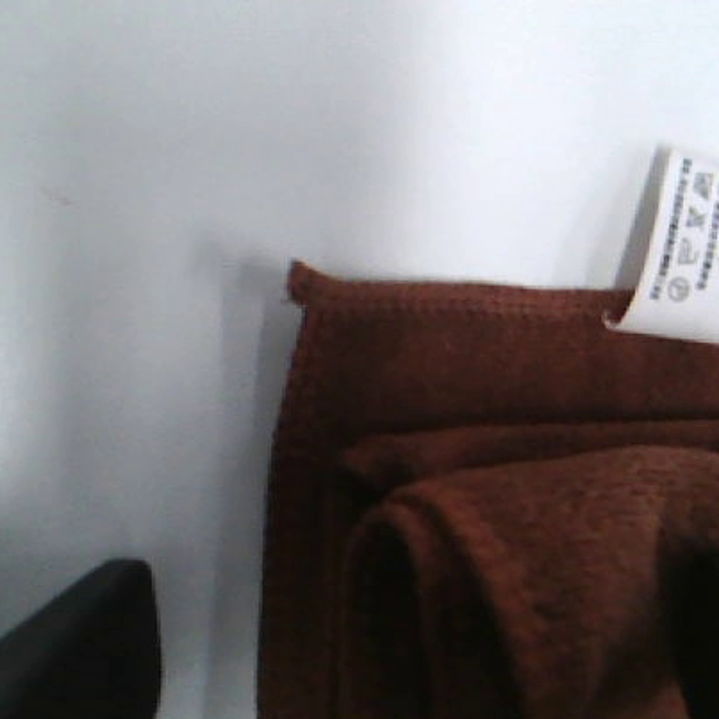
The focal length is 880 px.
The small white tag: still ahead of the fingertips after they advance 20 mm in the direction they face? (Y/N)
Y.

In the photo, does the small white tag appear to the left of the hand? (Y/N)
N.

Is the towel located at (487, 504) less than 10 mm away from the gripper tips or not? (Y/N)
N.

